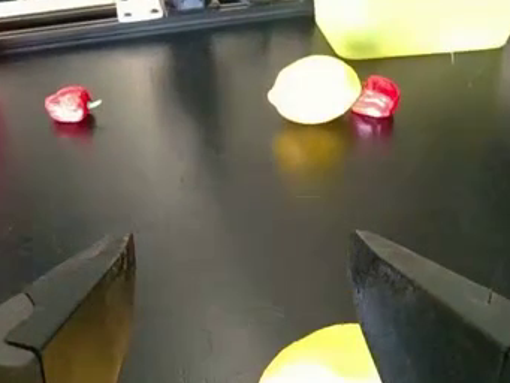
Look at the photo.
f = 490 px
Prompt: Coming at the red pepper seen at <69, 105> from the same side as the yellow fruit seen at <314, 93>: is that the left or right in the camera image?
Response: Right.

Prompt: After rotating the image 360 degrees, is the red pepper seen at <69, 105> on the left or right of the yellow fruit seen at <314, 93>?
Response: Left.

